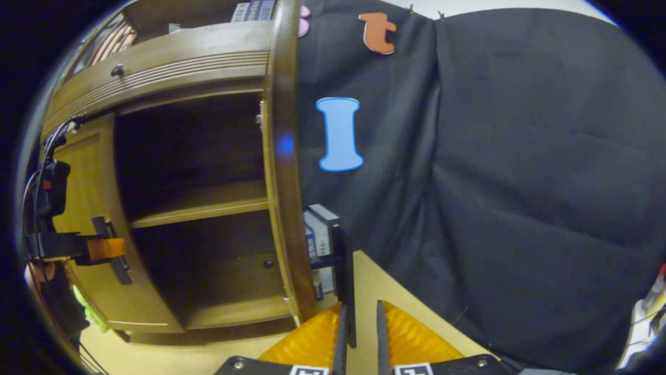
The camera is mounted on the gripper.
### What is the distance between the surface at 478,117 and the shelf near 203,205, measured point to point? Roughly is fine.
104 centimetres

### Is the surface at 410,187 nearer the camera than the shelf near 203,205, or is it the reverse?
The shelf near 203,205

### Am I right that the surface at 189,218 is closer to the camera than the surface at 311,213, or not?
Yes

### From the camera, how far is the surface at 432,208? Roughly is fine.
107 centimetres

